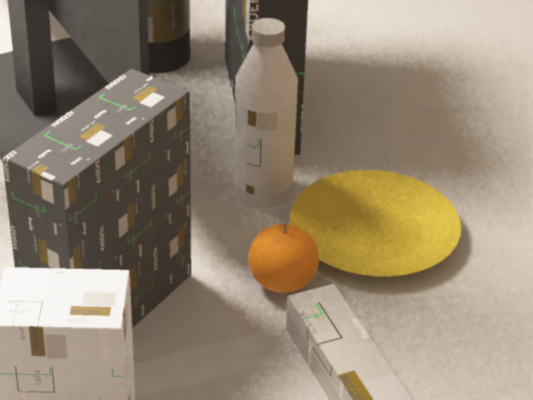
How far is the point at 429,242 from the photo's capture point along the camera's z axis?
1264 millimetres

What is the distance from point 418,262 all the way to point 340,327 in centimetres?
14.6

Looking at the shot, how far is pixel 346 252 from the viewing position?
125.5 cm

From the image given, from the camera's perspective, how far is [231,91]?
4.847 feet

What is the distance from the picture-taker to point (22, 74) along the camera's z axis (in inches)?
55.36

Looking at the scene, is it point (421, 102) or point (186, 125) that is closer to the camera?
point (186, 125)

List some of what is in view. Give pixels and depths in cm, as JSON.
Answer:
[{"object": "plate", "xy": [377, 222], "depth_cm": 129.2}, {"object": "box", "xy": [109, 189], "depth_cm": 105.7}]

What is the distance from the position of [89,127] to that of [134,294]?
0.548ft

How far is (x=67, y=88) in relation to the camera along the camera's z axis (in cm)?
145.4

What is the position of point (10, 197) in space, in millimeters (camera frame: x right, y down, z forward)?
(-200, -2, 1048)

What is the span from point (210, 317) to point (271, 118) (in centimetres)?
19.8

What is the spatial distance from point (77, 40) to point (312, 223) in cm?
28.7

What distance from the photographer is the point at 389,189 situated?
1.32 m

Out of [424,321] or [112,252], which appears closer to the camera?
[112,252]

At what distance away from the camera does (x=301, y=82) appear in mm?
1330

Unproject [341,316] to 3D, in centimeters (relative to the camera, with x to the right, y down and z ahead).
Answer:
(6.3, 9.8, 113.2)

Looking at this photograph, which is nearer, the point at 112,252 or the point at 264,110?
the point at 112,252

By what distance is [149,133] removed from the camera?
107.8 cm
